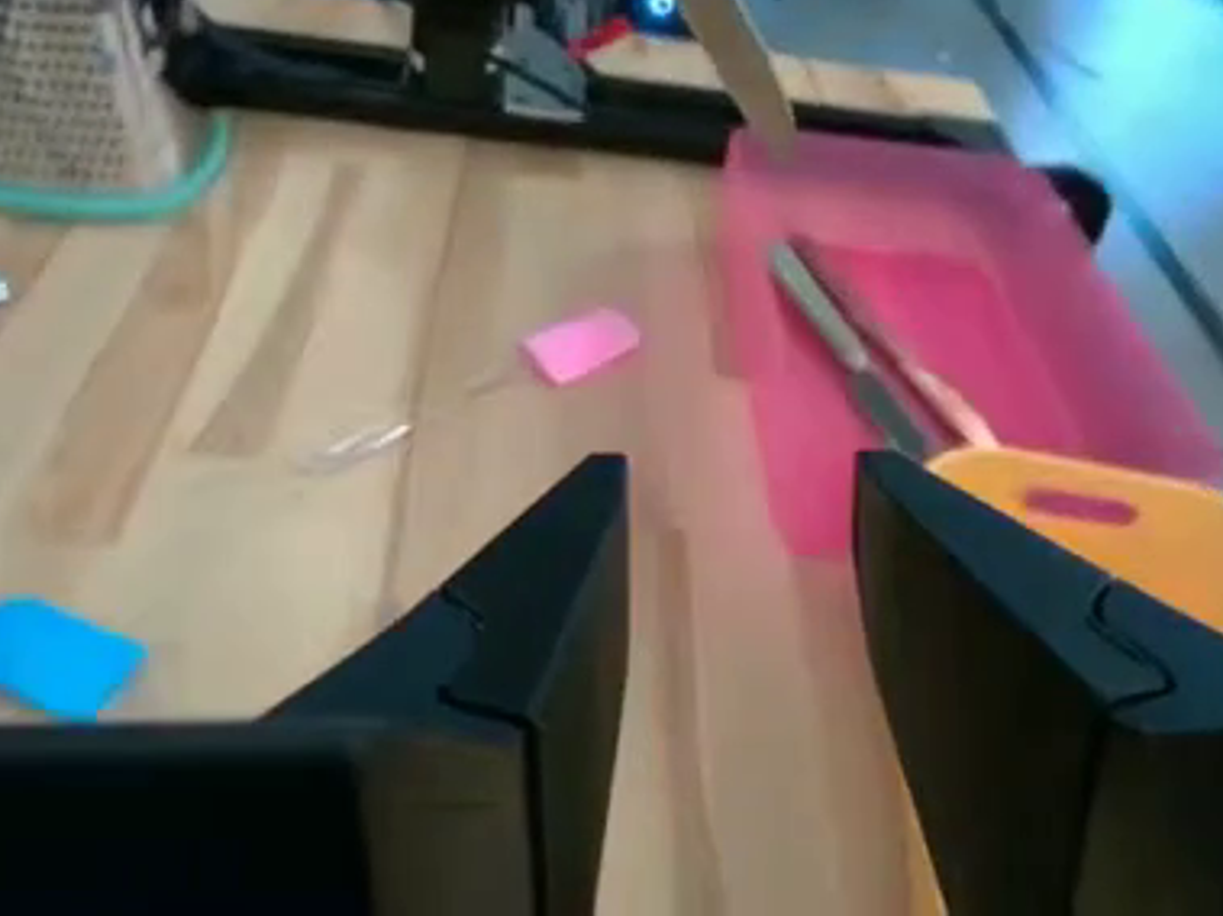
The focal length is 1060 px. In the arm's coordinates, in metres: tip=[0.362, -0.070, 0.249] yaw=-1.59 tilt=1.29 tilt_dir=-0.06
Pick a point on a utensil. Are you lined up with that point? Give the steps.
Utensil: pixel (863, 362)
Spot straight below the gripper: below the image
Offset right in the image ≈ 0.124 m
Offset up in the image ≈ 0.343 m
Image right, in the arm's axes = (cos(yaw), sin(yaw)) = (cos(-1.59), sin(-1.59)) = (-0.019, -1.000)
Image up, in the arm's axes = (-sin(yaw), cos(yaw)) = (1.000, -0.019)
Move = offset right * image right + offset up * image up = 0.124 * (-0.019, -1.000) + 0.343 * (1.000, -0.019) = (0.341, -0.131) m
Target = tip + move = (0.362, -0.070) + (0.341, -0.131) = (0.703, -0.201) m
Distance to move = sqrt(0.341^2 + (-0.131)^2) = 0.365 m
Lined up (within 0.02 m)? 0.365 >= 0.02, so no
